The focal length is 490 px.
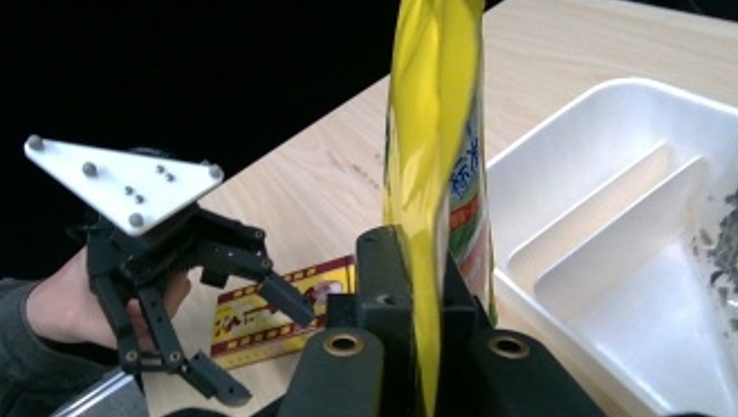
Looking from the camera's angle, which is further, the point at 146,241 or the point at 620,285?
the point at 620,285

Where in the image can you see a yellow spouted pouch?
(434, 95)

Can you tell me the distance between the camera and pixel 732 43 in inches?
17.24

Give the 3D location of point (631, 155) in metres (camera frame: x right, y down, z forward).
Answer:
(0.172, -0.034, 0.328)

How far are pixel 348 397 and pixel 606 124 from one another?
0.314 metres

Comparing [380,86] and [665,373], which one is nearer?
[665,373]

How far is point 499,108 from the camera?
481mm

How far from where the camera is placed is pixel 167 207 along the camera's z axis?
0.802 ft

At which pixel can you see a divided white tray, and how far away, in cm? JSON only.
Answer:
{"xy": [644, 297], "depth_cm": 30.6}

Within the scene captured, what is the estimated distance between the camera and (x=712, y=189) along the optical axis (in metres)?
0.286

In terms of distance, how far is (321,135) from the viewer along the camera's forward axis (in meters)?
0.551

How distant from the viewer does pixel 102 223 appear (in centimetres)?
26.7

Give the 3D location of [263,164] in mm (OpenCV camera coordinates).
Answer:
(-120, -49, 552)

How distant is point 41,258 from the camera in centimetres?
95.0

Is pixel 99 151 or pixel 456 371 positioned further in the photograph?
pixel 99 151

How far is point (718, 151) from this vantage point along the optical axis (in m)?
0.282

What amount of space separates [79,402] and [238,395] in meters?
1.261

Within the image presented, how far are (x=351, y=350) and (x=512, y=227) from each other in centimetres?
27.1

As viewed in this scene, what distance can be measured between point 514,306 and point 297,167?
297mm
